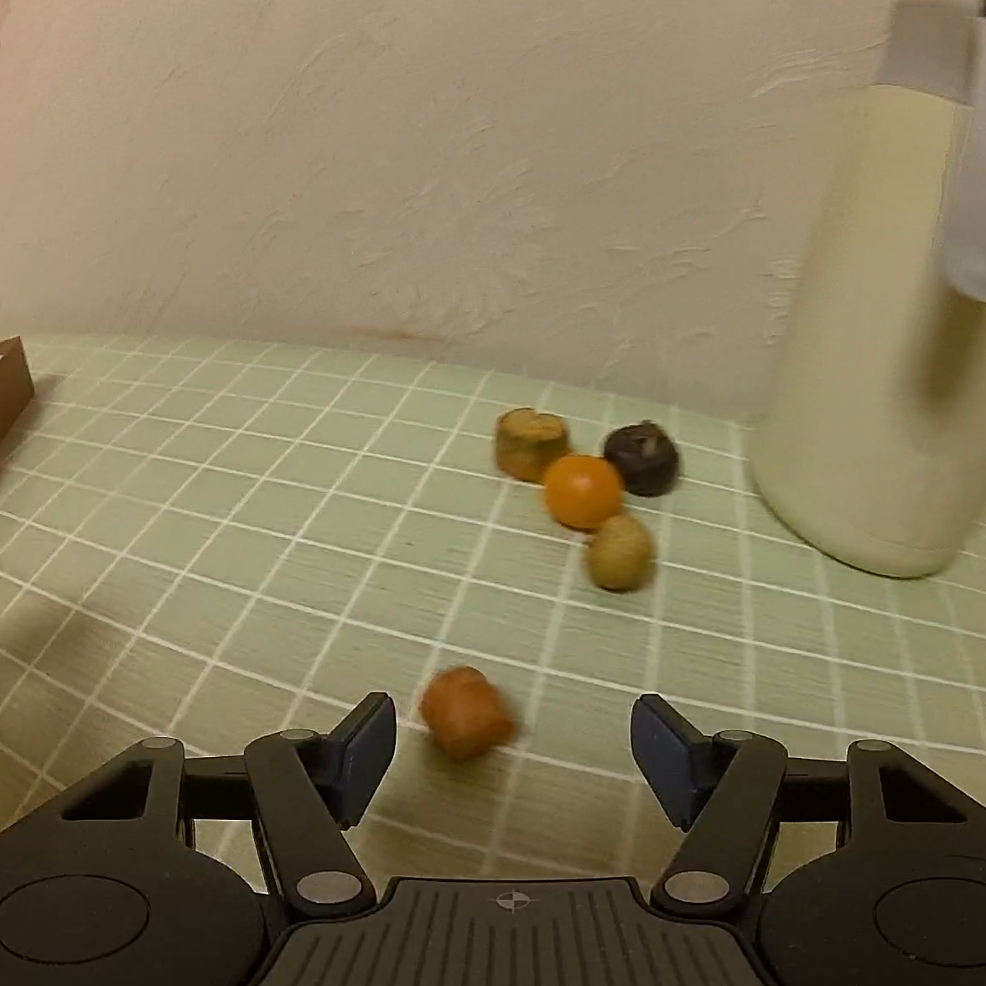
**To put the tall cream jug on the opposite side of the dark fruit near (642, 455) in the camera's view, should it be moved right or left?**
left

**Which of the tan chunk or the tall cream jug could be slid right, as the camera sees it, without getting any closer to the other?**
the tall cream jug

